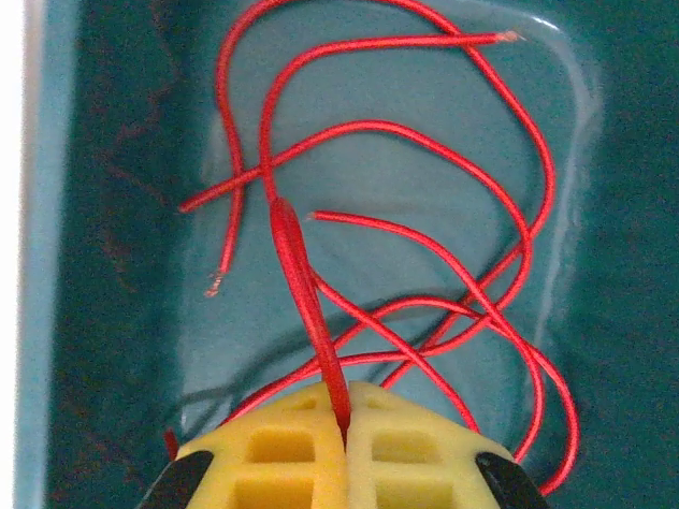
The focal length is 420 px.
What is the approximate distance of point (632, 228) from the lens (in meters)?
0.134

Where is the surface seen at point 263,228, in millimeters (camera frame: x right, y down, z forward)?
(-25, -9, 140)

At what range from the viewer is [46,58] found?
7.0cm

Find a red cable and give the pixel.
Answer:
(302,272)

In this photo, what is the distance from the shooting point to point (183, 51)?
0.117 meters

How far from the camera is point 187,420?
14.6cm

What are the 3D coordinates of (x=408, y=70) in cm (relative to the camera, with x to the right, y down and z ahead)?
(2.3, -6.0, 13.8)

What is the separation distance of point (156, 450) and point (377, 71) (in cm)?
14.4

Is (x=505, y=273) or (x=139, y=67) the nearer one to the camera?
(x=139, y=67)

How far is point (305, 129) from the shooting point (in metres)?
0.137

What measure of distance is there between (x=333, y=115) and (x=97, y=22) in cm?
7.3

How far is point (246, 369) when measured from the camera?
146 millimetres

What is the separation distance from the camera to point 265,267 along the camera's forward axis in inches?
5.58

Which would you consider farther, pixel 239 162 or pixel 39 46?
pixel 239 162

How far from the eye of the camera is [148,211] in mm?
113

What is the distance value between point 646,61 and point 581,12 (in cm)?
2.5

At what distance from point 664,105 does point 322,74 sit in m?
0.104

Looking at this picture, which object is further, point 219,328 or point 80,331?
point 219,328
